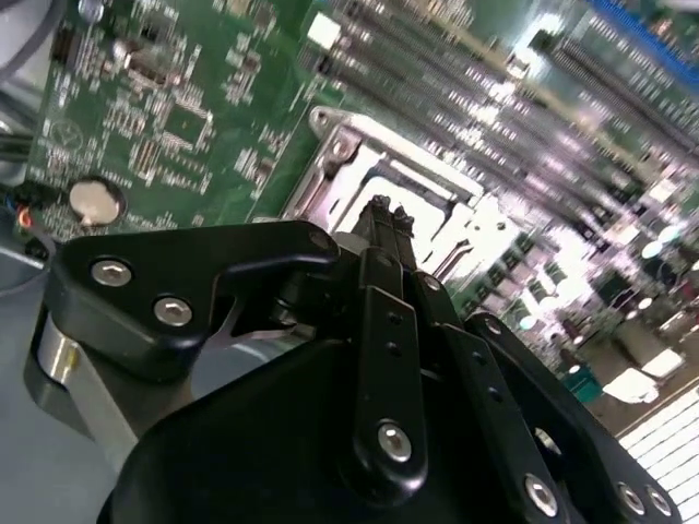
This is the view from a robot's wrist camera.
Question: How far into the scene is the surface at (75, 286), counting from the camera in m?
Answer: 0.067 meters

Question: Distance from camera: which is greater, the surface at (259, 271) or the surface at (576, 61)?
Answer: The surface at (576, 61)

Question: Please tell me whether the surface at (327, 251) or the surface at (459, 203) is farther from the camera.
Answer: The surface at (459, 203)

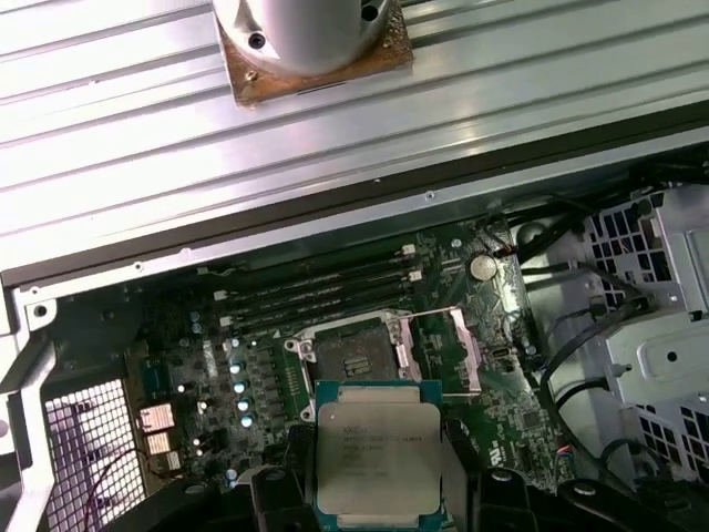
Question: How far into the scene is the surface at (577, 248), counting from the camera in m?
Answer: 0.363 meters

